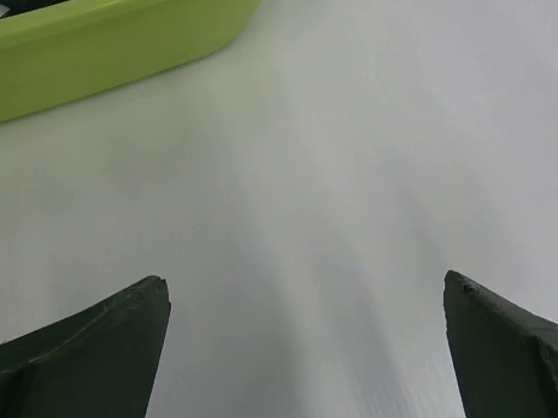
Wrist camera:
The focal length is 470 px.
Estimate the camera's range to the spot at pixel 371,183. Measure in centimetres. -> Approximately 25.3 cm
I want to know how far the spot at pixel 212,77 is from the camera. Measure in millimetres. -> Approximately 279 mm
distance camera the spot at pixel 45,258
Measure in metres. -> Approximately 0.235 m
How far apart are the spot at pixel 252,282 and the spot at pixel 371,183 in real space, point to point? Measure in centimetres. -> Approximately 8.3 cm
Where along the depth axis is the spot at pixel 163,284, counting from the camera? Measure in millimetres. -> Approximately 147 mm
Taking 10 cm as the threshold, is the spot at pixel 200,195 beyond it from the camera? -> Yes
